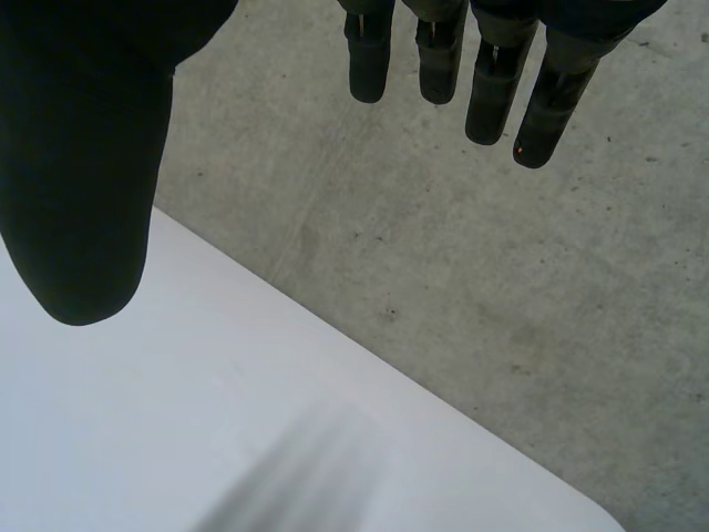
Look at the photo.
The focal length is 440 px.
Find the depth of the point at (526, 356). 645 millimeters
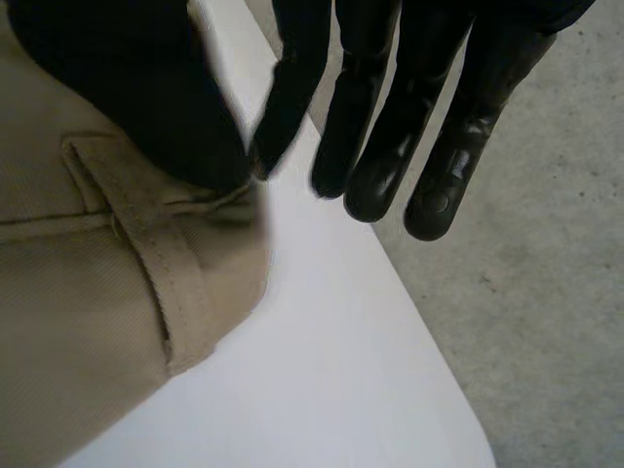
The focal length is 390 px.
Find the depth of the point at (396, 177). 126 millimeters
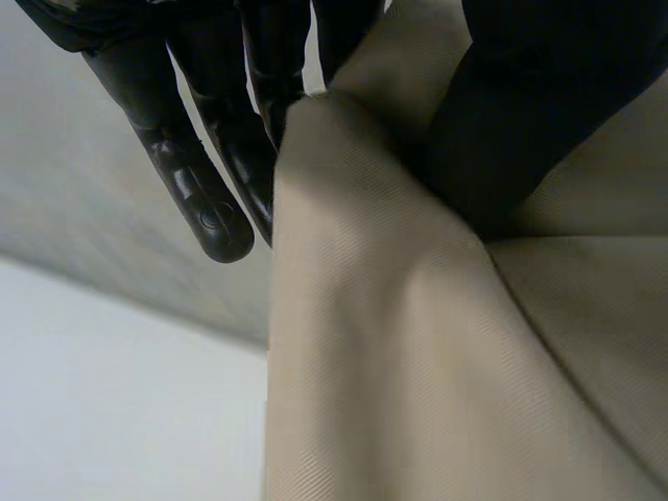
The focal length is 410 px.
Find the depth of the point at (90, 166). 572 millimeters
